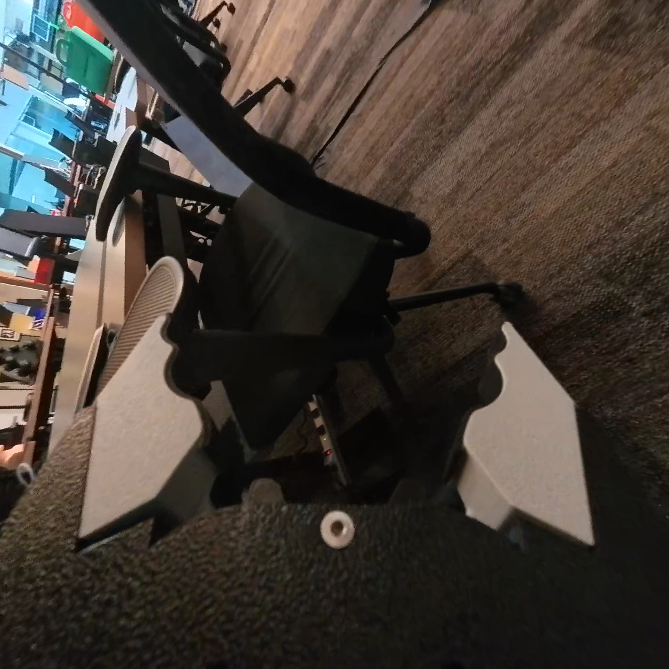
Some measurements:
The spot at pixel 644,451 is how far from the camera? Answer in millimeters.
500mm.
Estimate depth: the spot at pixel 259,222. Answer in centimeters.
61.6cm.
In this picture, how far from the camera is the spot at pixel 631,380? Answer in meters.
0.525m.
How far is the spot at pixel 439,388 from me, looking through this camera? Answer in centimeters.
76.5cm.
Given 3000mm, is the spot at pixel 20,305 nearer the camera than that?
No.
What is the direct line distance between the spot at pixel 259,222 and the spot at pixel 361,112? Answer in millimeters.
915mm.
